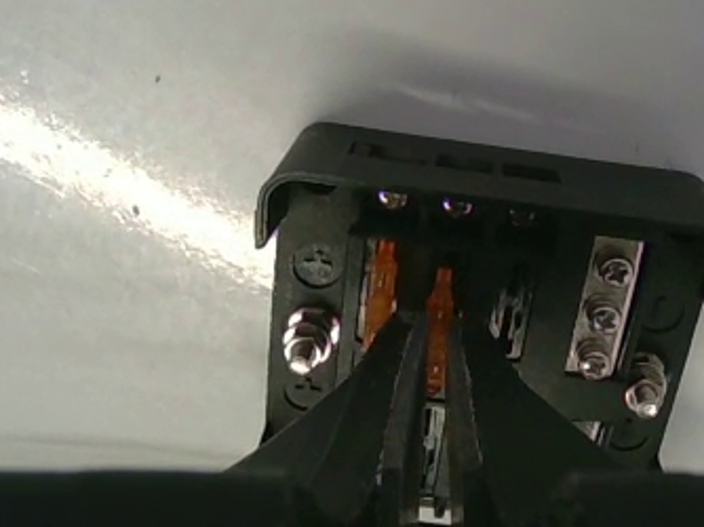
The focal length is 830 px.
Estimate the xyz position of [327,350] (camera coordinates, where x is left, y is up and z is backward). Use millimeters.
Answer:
(4, -17, -167)

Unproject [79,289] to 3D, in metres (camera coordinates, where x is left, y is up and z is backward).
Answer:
(0.061, -0.006, -0.194)

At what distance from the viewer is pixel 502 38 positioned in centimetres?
15.6

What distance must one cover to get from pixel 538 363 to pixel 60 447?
0.409 ft

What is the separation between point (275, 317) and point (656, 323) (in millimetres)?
77

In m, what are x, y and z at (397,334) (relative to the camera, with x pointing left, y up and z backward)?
(-0.007, -0.011, -0.130)

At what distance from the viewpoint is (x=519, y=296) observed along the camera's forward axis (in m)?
0.152

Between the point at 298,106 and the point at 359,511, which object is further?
the point at 298,106

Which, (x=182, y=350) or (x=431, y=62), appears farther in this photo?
(x=182, y=350)

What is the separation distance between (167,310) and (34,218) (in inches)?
1.35

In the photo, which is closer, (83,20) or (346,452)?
(346,452)

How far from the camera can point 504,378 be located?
10.8 cm

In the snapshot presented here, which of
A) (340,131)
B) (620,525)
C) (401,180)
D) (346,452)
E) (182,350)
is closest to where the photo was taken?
(620,525)

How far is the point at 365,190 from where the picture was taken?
0.142 metres

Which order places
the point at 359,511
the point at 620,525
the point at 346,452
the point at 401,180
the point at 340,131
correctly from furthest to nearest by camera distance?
the point at 340,131 > the point at 401,180 > the point at 346,452 > the point at 359,511 > the point at 620,525

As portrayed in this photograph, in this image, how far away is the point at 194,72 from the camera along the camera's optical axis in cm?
16.8

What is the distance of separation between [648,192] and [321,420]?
0.086 meters

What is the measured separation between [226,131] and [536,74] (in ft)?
0.209

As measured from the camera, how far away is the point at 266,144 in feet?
0.566

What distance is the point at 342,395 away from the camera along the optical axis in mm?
103

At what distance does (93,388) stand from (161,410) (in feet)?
0.054

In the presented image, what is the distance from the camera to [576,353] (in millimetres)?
155

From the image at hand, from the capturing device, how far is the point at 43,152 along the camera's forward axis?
180mm
